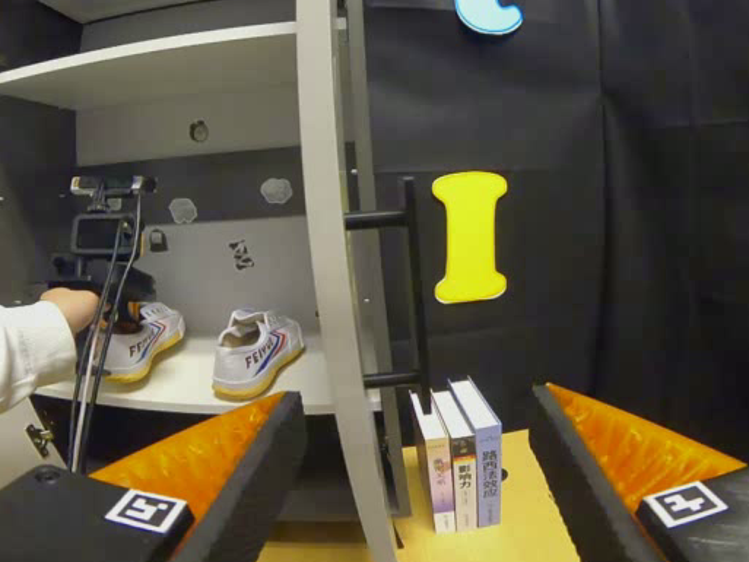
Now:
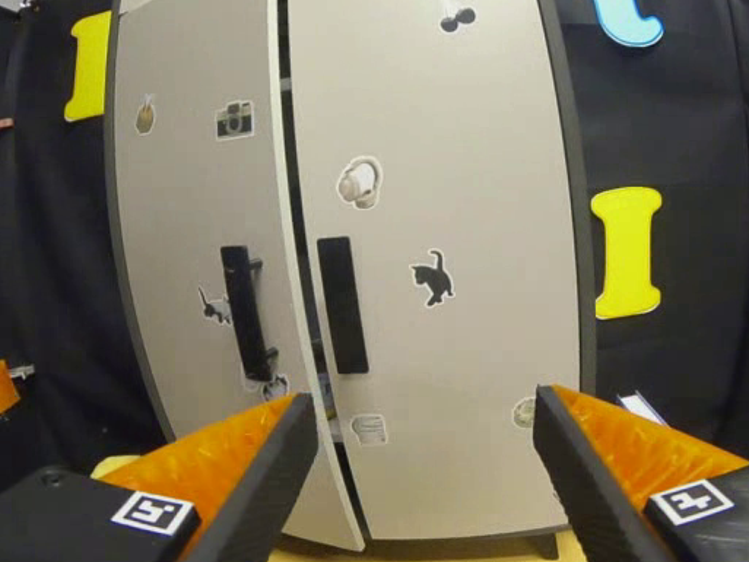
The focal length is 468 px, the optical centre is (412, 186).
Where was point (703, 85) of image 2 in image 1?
[560, 74]
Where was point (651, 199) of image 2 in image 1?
[496, 184]
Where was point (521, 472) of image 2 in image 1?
hidden
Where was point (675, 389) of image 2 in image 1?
[528, 375]
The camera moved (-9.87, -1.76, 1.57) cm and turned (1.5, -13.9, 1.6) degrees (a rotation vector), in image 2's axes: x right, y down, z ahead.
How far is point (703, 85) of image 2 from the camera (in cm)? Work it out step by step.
Match in image 1: (560, 74)
Lens distortion: too large to triangulate
Estimated depth ≈ 94.0 cm
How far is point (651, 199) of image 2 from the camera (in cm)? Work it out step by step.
Match in image 1: (496, 184)
Lens distortion: too large to triangulate
Estimated depth ≈ 94.5 cm
